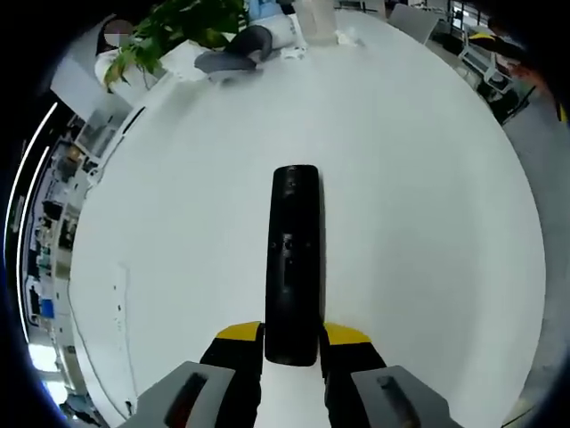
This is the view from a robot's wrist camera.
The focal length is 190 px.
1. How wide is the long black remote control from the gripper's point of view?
0.037 meters
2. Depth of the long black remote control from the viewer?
0.103 meters
